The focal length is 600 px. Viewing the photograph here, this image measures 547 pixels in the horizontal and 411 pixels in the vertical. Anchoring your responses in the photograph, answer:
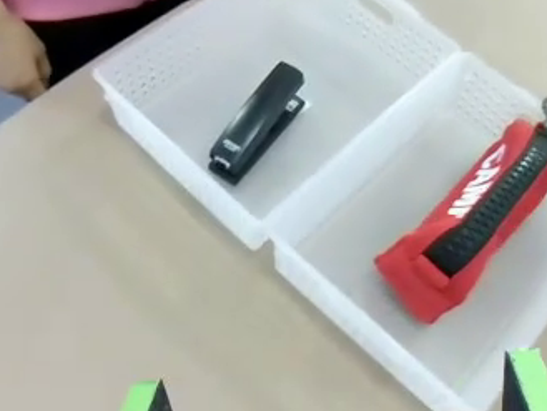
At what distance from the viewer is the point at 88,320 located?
0.484m

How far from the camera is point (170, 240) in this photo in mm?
525

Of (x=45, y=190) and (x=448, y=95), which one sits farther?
(x=448, y=95)

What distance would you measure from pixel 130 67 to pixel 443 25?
37.7 centimetres

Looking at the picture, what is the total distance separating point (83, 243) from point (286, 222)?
0.601 ft

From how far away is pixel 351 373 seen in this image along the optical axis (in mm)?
482

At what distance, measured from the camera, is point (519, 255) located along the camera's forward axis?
1.797 feet

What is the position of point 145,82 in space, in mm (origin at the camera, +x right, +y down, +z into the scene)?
(-124, -119, 567)

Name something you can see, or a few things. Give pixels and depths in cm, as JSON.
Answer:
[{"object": "stapler", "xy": [258, 123], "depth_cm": 53.7}]

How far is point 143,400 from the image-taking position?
12.4 centimetres

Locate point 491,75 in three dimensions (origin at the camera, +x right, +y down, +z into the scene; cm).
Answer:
(21.3, -12.8, 55.7)

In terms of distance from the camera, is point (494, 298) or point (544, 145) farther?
point (494, 298)

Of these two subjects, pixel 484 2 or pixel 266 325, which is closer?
pixel 266 325

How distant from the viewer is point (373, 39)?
2.079 ft

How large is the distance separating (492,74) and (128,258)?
0.385 meters

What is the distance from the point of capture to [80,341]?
1.557 feet

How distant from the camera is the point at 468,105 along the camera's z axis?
0.600m

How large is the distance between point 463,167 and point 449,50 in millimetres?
119
